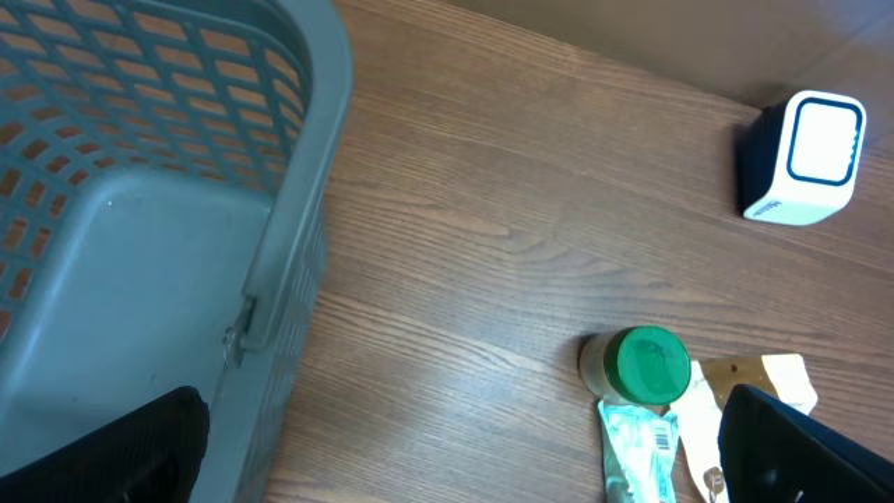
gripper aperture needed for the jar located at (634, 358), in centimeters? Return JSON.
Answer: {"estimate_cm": 6.1}
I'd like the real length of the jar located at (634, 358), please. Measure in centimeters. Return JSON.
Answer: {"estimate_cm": 9.7}
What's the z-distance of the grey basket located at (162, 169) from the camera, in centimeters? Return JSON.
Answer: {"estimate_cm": 41.9}
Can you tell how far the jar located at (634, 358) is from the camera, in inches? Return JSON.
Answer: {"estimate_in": 14.8}
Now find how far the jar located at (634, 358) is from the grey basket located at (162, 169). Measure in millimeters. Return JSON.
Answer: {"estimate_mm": 454}
